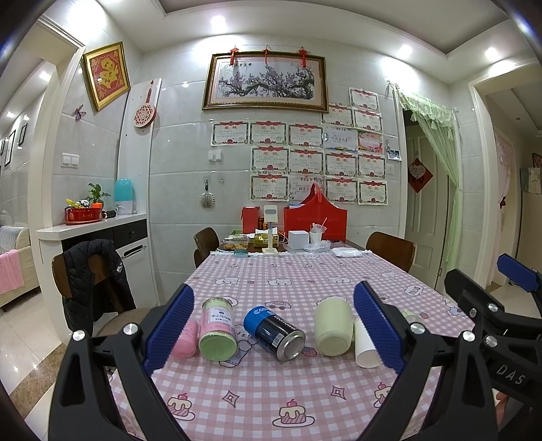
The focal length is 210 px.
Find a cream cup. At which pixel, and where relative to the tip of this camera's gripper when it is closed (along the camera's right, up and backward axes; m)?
[332, 326], offset (0.104, -0.136, -0.192)

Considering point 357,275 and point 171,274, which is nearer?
point 357,275

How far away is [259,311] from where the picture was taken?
1.241 ft

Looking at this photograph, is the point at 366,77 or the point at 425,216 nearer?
the point at 366,77

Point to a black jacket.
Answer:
(79, 273)

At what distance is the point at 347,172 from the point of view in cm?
150.7

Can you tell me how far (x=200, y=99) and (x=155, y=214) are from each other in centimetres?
99.4

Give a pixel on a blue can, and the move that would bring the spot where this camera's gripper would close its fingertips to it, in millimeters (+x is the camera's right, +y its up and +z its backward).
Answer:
[274,332], offset (5, -143, -189)

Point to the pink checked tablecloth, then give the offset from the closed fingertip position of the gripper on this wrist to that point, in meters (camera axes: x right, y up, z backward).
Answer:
(271, 400), offset (-0.001, -0.217, -0.095)

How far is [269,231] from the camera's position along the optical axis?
3.368 feet

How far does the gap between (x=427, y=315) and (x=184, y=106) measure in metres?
1.922

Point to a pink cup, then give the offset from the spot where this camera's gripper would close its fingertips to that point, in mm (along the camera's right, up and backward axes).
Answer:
[185, 343], offset (-146, -161, -162)

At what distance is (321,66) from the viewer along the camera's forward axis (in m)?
1.352

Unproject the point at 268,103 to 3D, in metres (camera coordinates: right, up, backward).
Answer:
(-0.032, 0.942, -1.397)

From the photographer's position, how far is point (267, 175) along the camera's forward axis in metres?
1.491

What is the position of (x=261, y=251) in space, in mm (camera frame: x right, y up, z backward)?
(-54, -123, -1068)

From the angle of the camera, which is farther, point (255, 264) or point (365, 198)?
point (365, 198)

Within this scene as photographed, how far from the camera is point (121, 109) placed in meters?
1.266

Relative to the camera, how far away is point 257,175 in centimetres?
148.9

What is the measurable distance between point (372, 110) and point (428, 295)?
62.06 inches

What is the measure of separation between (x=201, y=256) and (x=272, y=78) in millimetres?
1424

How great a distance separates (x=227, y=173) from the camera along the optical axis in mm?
1479

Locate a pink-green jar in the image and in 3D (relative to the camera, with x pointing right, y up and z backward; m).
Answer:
(217,327), at (-0.091, -0.169, -0.314)
